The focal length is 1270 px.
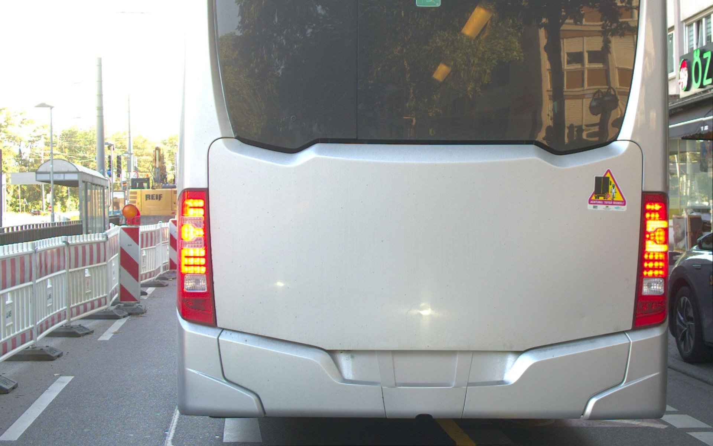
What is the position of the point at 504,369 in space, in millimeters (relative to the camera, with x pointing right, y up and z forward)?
(744, -744, 6309)

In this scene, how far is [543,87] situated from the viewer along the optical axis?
639cm

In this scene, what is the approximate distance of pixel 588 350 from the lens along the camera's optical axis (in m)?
6.31

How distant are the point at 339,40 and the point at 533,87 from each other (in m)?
0.99

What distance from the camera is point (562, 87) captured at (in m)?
6.32

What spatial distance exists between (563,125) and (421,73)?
742 millimetres

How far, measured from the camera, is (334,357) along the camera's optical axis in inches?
248

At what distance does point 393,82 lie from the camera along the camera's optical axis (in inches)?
249

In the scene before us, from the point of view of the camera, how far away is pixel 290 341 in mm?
6289

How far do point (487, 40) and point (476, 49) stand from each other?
0.23 ft

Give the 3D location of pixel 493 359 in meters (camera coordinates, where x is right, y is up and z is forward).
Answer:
(0.69, -0.69, 6.29)

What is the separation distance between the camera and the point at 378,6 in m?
6.28

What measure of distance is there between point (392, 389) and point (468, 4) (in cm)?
191

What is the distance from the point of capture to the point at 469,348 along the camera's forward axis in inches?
248

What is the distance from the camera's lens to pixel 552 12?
6.30m

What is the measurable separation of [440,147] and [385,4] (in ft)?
2.44

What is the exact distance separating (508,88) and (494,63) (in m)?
0.14

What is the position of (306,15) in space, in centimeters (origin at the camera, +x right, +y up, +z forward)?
(-23, 99, 627)
